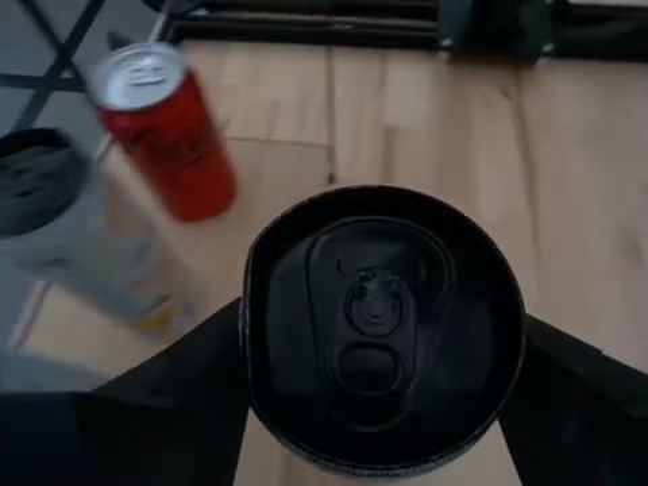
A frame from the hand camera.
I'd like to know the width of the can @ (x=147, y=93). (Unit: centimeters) Probably around 5.5 centimeters.
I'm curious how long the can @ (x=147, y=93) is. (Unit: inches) I'd say 4.9 inches.
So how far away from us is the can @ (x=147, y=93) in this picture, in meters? Roughly 0.248 meters.
